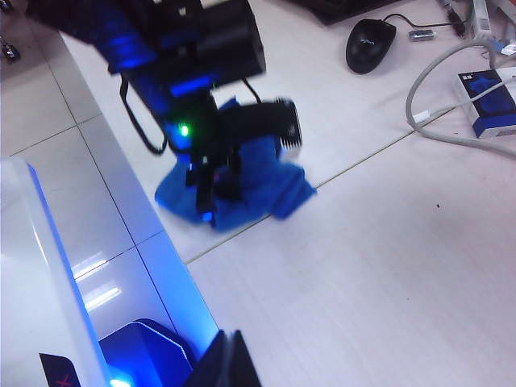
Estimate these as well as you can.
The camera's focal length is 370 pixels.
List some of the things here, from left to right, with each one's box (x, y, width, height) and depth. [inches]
black computer mouse: [346, 19, 50, 54], 21.1 in
silver battery: [409, 29, 28, 13], 22.6 in
blue and white box: [456, 67, 60, 72], 18.7 in
white power strip: [470, 0, 23, 40], 21.6 in

